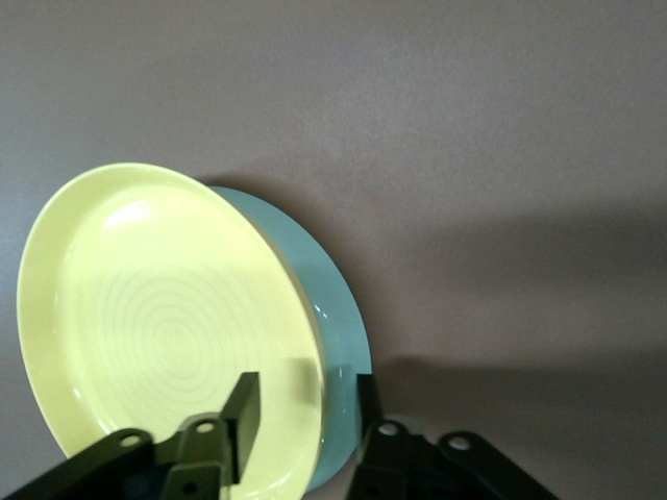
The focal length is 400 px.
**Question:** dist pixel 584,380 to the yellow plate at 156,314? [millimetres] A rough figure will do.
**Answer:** 207 mm.

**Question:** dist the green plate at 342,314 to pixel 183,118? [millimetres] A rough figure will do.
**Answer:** 132 mm.

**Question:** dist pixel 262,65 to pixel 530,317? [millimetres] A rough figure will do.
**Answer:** 163 mm.

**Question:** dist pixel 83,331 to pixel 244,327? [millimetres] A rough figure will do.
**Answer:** 121 mm.

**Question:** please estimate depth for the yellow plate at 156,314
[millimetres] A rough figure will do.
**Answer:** 221 mm.

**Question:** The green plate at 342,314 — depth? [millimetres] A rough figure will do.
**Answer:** 184 mm.

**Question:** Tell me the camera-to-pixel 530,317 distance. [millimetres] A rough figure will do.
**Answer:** 160 mm.

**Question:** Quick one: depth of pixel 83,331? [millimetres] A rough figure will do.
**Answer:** 246 mm.

